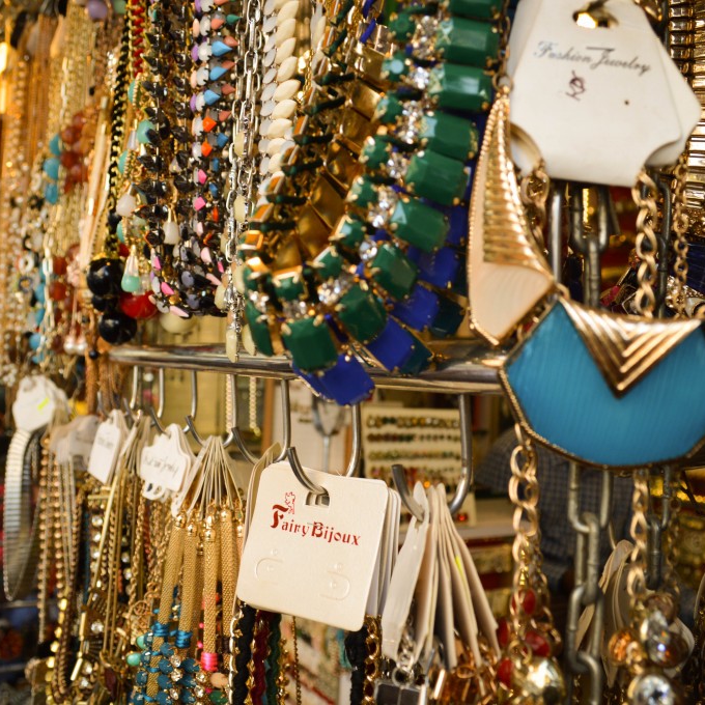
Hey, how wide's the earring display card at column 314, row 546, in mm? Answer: I'd say 55 mm.
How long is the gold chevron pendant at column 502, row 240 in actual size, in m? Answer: That's around 0.074 m.
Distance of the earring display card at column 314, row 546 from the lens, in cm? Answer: Estimated at 39.7 cm.
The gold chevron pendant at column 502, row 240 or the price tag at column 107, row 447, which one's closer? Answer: The gold chevron pendant.
